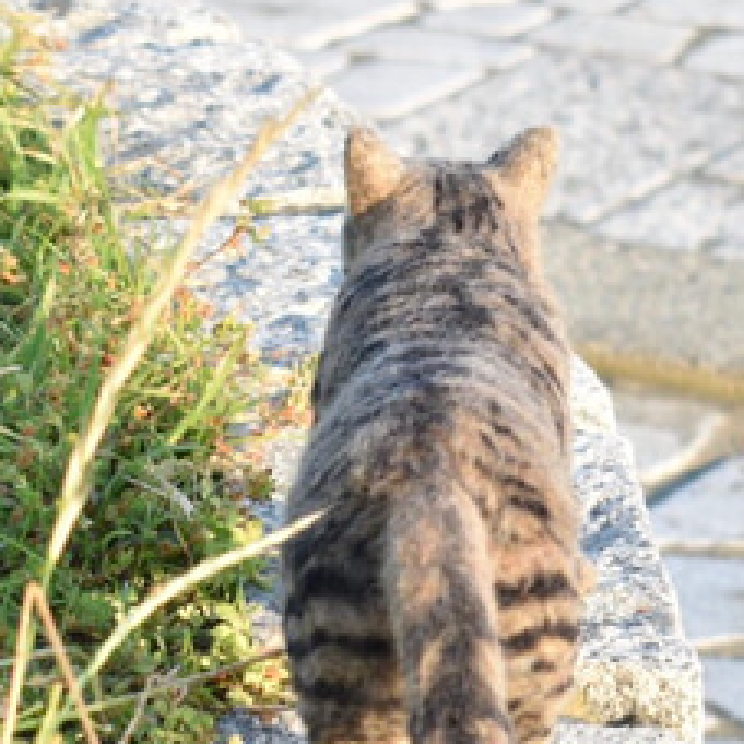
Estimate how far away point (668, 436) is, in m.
5.211
